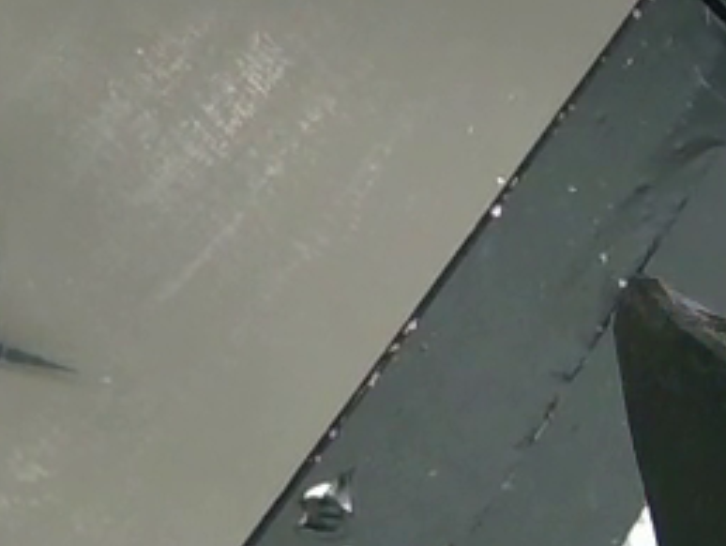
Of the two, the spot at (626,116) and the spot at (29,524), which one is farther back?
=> spot at (626,116)
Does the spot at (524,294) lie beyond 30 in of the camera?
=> nope
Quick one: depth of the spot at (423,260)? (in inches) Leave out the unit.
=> 15.5
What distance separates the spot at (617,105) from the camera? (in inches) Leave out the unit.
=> 16.8
